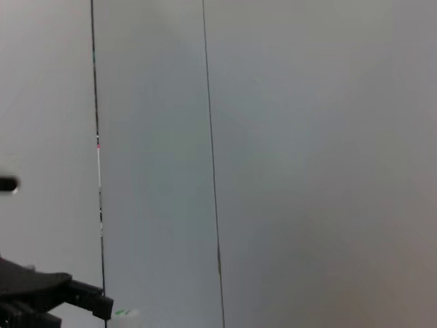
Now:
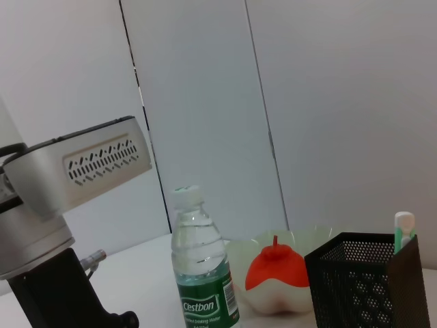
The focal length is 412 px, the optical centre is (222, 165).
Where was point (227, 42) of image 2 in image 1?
[189, 158]
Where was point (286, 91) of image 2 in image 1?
[238, 214]
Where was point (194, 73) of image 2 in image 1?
[155, 178]
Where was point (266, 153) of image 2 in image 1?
[213, 268]
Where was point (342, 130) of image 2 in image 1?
[284, 261]
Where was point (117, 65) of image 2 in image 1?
[81, 157]
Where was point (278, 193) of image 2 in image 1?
[219, 310]
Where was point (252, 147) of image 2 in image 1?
[201, 259]
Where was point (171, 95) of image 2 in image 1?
[129, 194]
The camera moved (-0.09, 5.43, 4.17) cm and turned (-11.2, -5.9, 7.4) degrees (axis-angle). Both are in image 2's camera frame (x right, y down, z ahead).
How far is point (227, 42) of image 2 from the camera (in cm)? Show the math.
Match in image 1: (189, 158)
Lens distortion: small
Corrected for the turn = (189, 158) rotated by (11.2, 5.9, -7.4) degrees = (225, 78)
Shift in y = 78 - 42 = 36 px
Pixels from centre = 78 - 165 = -87 px
Depth = (focal length × move down - pixels from centre × move ahead) / shift = (412 × 5.43 - (-87) × 4.17) / 36 = (2237.16 - (-362.79)) / 36 = 2599.95 / 36 = 72.2 cm
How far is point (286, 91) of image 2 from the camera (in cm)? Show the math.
Match in image 1: (238, 214)
Lens distortion: small
Corrected for the turn = (238, 214) rotated by (11.2, 5.9, -7.4) degrees = (282, 128)
Shift in y = 128 - 91 = 37 px
Pixels from centre = 128 - 165 = -37 px
Depth = (focal length × move down - pixels from centre × move ahead) / shift = (412 × 5.43 - (-37) × 4.17) / 37 = (2237.16 - (-154.29)) / 37 = 2391.45 / 37 = 64.6 cm
